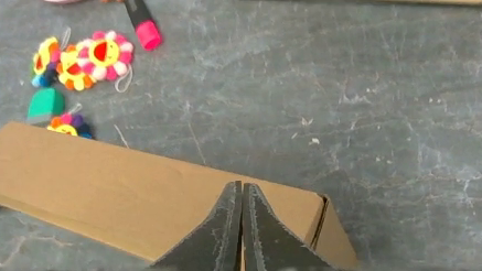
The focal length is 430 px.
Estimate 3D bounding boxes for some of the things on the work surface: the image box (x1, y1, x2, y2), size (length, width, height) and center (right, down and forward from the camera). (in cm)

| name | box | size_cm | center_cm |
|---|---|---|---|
| colorful flower toy | [77, 31, 133, 80] | [6.7, 6.5, 3.1] | [-17.5, -10.5, 56.7] |

